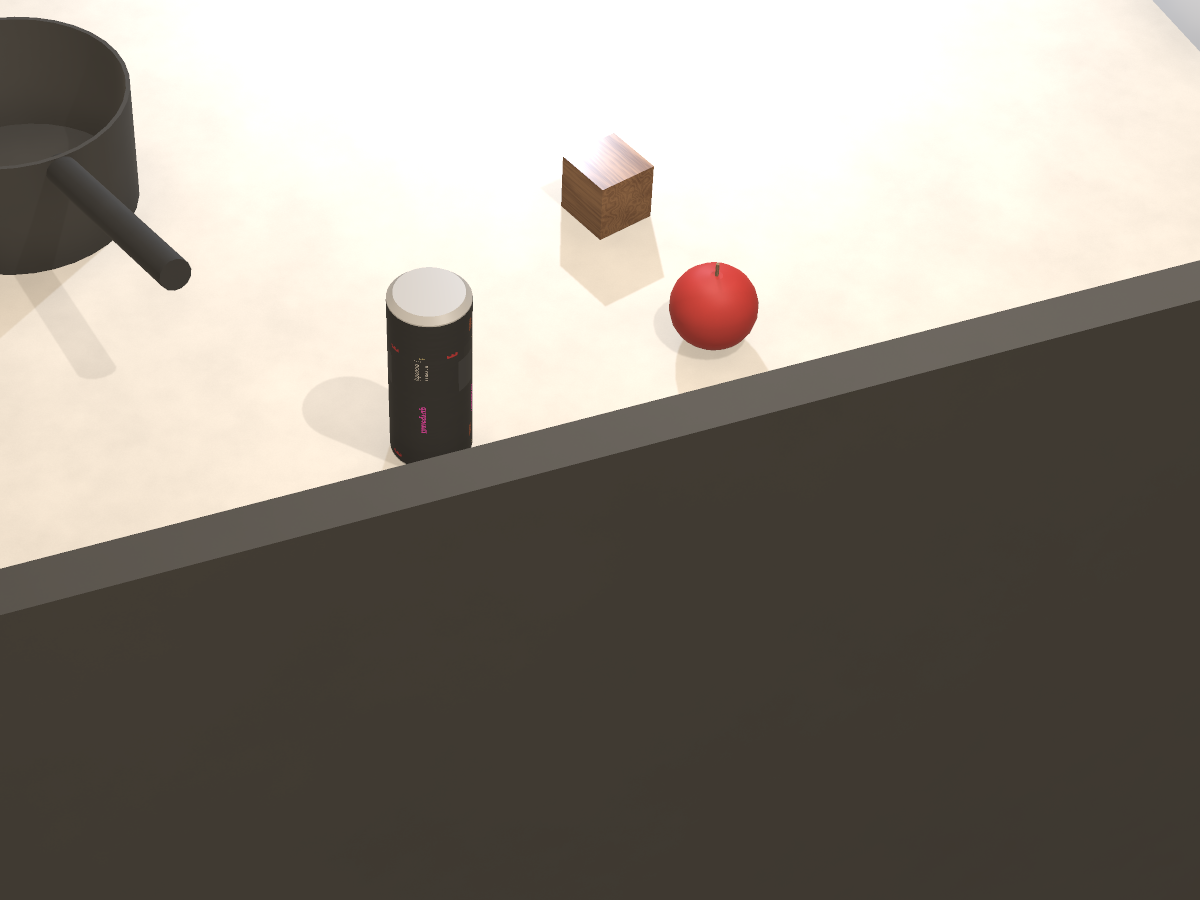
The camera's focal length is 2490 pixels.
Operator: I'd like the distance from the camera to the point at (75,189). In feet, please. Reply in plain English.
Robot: In camera coordinates, the point at (75,189) has a depth of 5.3 ft.
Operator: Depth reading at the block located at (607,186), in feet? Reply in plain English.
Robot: In this image, the depth of the block located at (607,186) is roughly 5.7 ft.
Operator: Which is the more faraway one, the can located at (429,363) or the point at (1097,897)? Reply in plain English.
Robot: Comparing the point at (1097,897) and the can located at (429,363), the more distant object is the can located at (429,363).
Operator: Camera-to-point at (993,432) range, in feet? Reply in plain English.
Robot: The distance from the camera to the point at (993,432) is 3.1 ft.
